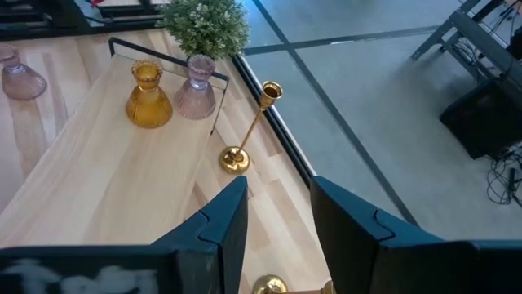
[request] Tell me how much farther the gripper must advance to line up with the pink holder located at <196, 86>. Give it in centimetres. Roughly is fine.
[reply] I'd say 32 centimetres.
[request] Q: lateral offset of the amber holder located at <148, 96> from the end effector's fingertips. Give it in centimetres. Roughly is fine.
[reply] 17 centimetres to the left to line up with the amber holder located at <148, 96>.
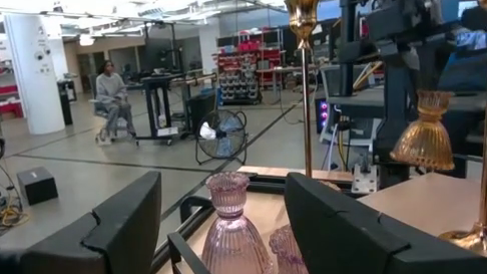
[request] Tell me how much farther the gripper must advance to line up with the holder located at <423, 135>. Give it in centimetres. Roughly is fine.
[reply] I'd say 25 centimetres.
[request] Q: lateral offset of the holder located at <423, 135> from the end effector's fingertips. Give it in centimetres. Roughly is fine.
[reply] 25 centimetres to the right to line up with the holder located at <423, 135>.
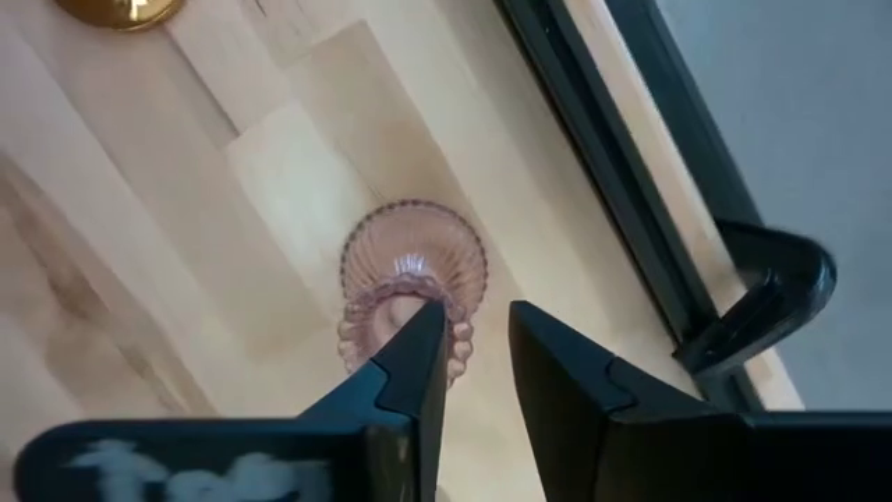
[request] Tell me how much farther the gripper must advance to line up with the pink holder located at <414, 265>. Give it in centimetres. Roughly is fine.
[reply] I'd say 10 centimetres.
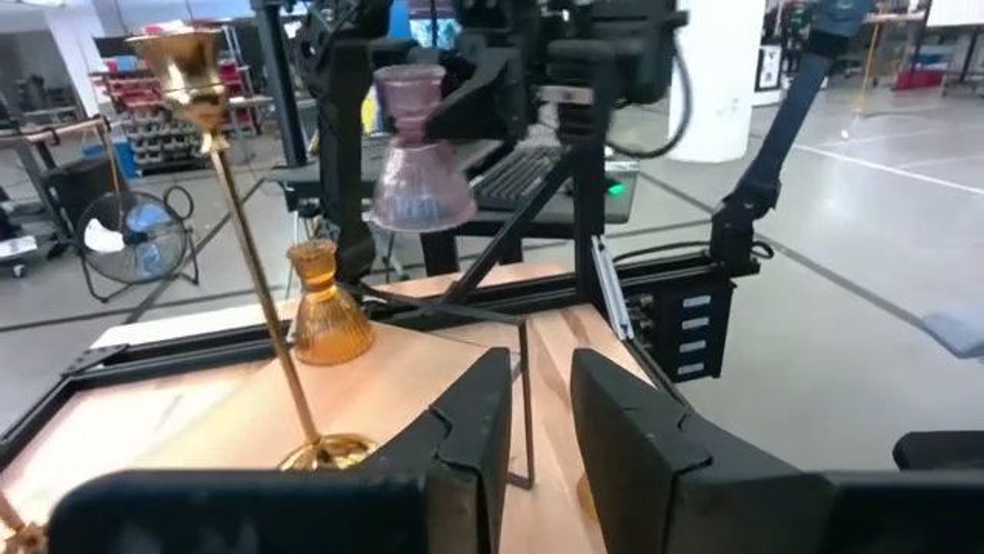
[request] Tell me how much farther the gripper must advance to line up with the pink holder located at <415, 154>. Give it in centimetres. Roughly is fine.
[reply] I'd say 22 centimetres.
